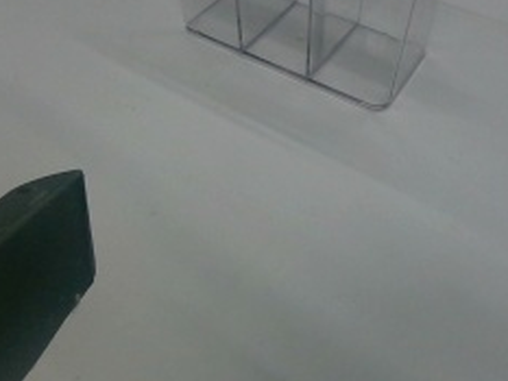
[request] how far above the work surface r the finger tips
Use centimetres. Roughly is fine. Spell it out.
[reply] Seven centimetres
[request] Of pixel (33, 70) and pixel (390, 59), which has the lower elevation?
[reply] Pixel (33, 70)
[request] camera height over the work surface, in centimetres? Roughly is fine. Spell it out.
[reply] Seventeen centimetres
